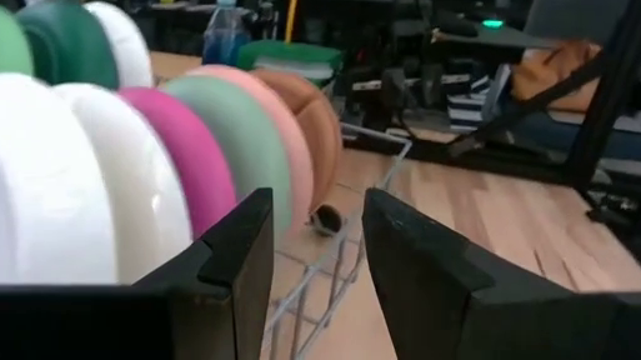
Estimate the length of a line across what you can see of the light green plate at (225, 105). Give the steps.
True span ≈ 14.1 cm
Edges: (197, 76), (290, 211)
Span in pixels = sqrt((290 - 197)^2 + (211 - 76)^2) = 164 px
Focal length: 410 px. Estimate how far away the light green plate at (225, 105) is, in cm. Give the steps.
Depth = focal length * true span / span in pixels = 410 * 14.1 / 164 = 35.2 cm
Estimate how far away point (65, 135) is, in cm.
18.4
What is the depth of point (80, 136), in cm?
18.5
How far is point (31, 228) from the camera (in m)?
0.161
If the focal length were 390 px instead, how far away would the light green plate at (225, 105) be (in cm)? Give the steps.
Depth = focal length * true span / span in pixels = 390 * 14.1 / 164 = 33.5 cm
